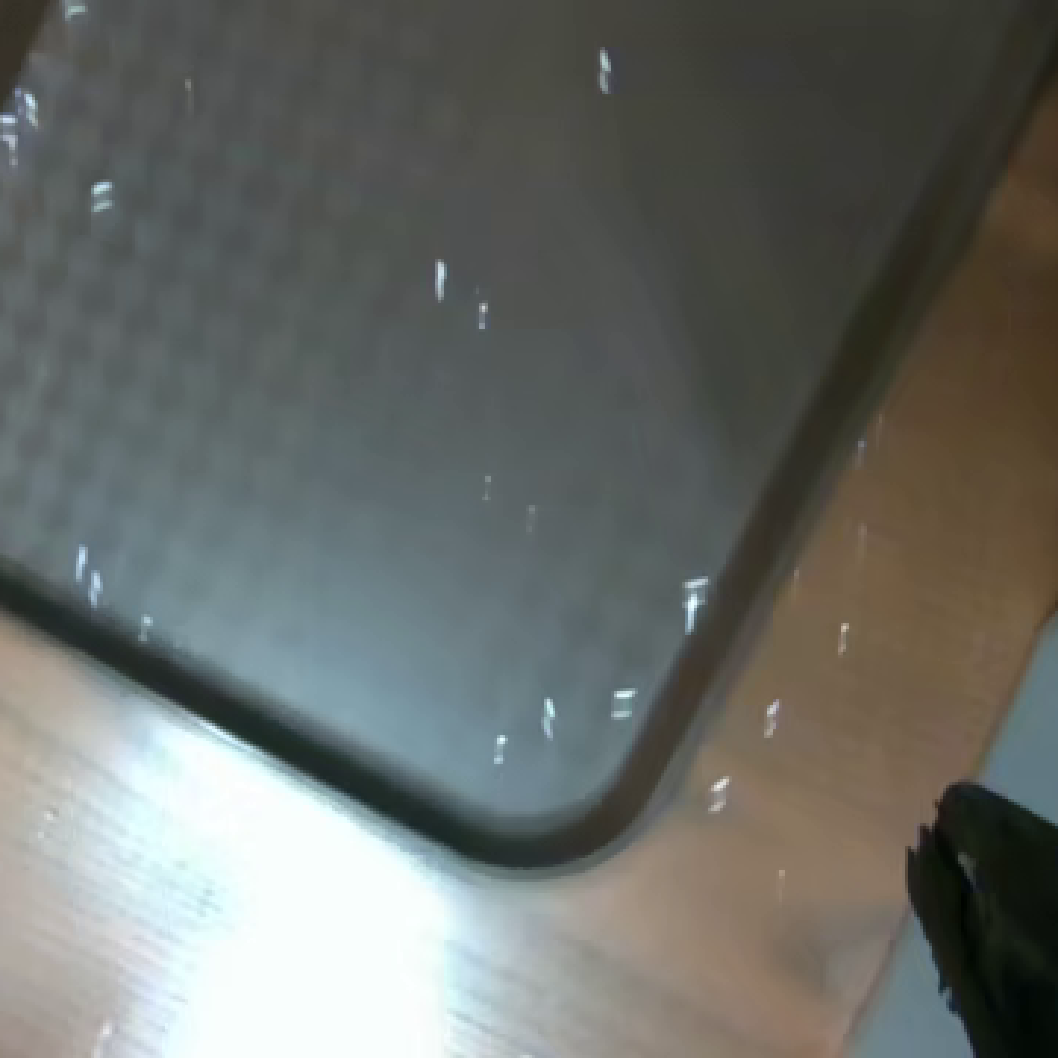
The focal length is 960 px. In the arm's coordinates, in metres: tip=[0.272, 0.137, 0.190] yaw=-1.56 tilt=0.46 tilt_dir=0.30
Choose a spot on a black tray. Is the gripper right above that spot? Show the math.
Black tray: pixel (415, 498)
Where the gripper would land: (531, 648)
Gap right in the image ≈ -0.037 m
Gap up in the image ≈ 0.046 m
Image right, in the arm's axes = (cos(yaw), sin(yaw)) = (cos(-1.56), sin(-1.56)) = (0.011, -1.000)
Image up, in the arm's axes = (-sin(yaw), cos(yaw)) = (1.000, 0.011)
Move = gap right × image right + gap up × image up = -0.037 × (0.011, -1.000) + 0.046 × (1.000, 0.011) = (0.046, 0.038) m
Target = tip + move = (0.272, 0.137) + (0.046, 0.038) = (0.318, 0.175) m
Distance to move = √(0.046² + 0.038²) = 0.060 m
Lined up (within 0.02 m)? 0.060 ≥ 0.02, so no
